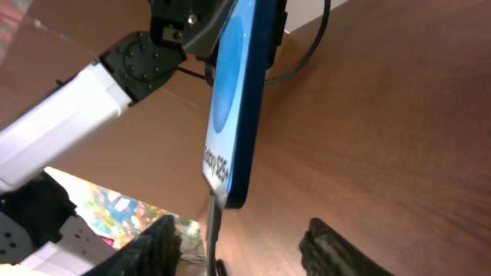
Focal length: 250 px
The distance separating the phone from the fingertips is 2.7 inches.
